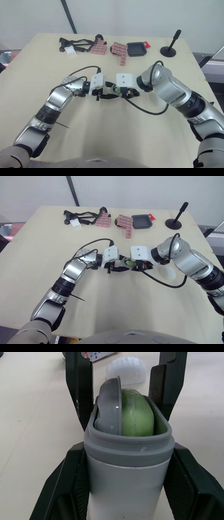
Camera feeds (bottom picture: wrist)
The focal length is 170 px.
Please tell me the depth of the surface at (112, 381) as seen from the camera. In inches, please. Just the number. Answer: 3.4
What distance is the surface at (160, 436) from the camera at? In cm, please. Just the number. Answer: 6.6
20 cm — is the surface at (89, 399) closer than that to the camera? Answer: yep
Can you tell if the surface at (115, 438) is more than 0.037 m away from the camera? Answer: yep
